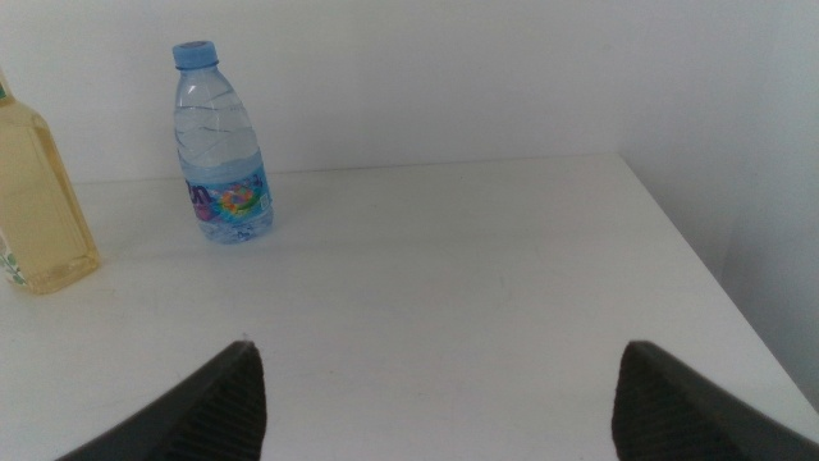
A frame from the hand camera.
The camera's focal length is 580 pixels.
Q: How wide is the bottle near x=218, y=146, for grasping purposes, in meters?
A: About 0.064 m, judging by the image.
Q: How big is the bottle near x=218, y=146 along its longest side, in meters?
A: Around 0.168 m long.
